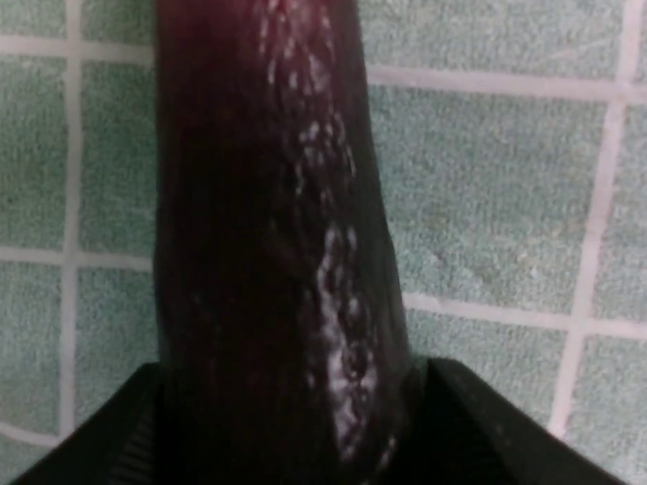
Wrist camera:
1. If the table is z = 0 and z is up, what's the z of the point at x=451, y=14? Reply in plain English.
Relative to the table, the height of the point at x=451, y=14 is 0.0 inches.
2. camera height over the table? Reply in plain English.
The camera is 4.6 inches above the table.
